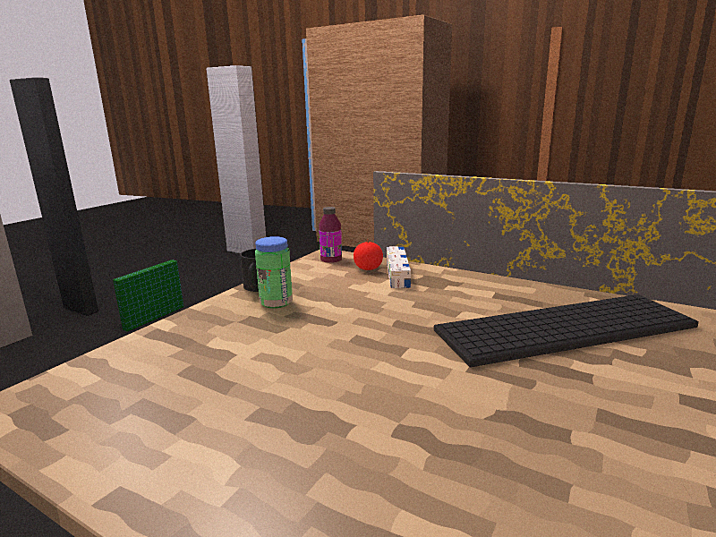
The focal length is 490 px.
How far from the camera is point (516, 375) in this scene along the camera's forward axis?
27.83 inches

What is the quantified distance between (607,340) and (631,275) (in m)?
0.554

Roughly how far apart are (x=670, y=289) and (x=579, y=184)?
0.342 metres

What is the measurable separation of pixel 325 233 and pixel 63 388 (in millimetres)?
660

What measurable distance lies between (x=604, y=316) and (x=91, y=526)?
807mm

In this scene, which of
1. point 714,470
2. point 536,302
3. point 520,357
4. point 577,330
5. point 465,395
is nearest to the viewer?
point 714,470

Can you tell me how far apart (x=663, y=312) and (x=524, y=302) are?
0.234 meters

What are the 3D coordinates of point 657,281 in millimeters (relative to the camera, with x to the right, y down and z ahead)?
(751, 33, 1218)

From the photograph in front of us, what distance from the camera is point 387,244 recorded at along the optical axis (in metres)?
1.598

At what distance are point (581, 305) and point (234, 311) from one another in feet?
2.154

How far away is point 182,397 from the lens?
0.672m

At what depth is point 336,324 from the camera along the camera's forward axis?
2.894ft

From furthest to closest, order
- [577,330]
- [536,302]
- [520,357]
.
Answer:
[536,302] → [577,330] → [520,357]

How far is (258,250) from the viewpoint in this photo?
925mm

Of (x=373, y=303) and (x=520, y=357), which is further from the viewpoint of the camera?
(x=373, y=303)

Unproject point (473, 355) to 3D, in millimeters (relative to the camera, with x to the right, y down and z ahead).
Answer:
(175, 132, 735)

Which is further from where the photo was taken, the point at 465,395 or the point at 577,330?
the point at 577,330

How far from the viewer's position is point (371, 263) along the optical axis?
1128mm

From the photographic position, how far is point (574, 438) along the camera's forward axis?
1.881 ft

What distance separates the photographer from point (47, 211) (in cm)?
238.8

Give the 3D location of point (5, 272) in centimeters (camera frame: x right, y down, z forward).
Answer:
(-155.9, 1.8, 214.9)

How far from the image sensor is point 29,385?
711 millimetres
